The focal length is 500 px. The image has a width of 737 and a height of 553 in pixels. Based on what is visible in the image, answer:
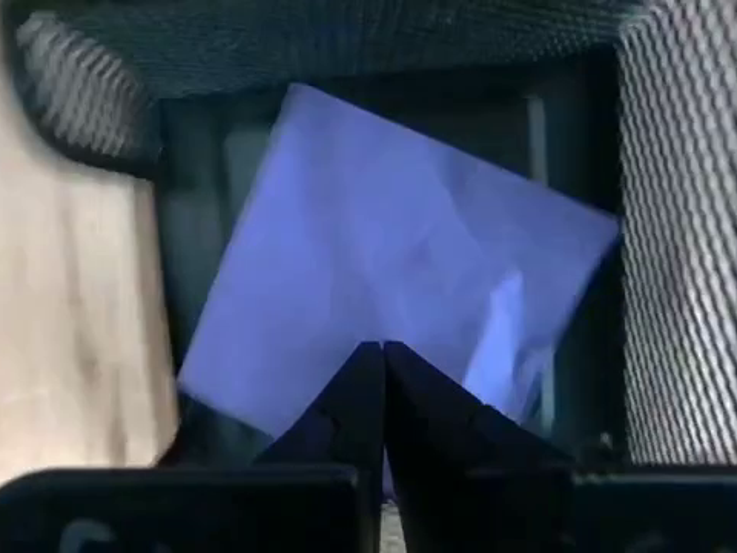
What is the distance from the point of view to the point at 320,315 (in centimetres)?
11.6

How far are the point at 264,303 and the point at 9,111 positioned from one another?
0.080 m

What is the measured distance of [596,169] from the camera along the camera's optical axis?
0.115 m

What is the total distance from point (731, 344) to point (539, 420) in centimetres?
4.8

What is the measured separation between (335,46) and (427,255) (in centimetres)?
4.8

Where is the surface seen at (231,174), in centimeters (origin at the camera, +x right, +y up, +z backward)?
(-3.3, 2.4, -11.7)

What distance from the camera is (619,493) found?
0.036 m

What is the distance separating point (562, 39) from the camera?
4.18 inches

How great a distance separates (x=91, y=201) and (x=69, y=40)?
0.050 metres

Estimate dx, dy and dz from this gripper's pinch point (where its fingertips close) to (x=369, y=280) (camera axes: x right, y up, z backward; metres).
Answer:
(-0.004, 0.018, -0.006)

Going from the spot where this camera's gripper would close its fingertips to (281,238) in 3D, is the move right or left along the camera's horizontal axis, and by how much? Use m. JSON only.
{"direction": "left", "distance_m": 0.025}

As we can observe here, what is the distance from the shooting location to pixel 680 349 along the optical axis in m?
0.094

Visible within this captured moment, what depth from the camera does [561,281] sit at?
112 millimetres

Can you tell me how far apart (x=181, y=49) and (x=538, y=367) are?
10.1 centimetres

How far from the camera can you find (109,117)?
0.095 m

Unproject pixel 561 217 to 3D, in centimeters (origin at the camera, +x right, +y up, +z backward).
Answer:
(4.2, 1.3, -11.1)

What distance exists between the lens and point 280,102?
0.377 feet

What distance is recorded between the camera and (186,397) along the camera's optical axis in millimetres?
123

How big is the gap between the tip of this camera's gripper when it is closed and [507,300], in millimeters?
30

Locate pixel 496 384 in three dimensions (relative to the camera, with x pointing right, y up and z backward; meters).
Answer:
(0.029, -0.024, -0.114)

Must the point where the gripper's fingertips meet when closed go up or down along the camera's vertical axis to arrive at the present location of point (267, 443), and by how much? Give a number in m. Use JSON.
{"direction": "down", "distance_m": 0.023}

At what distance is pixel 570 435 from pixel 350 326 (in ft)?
0.190
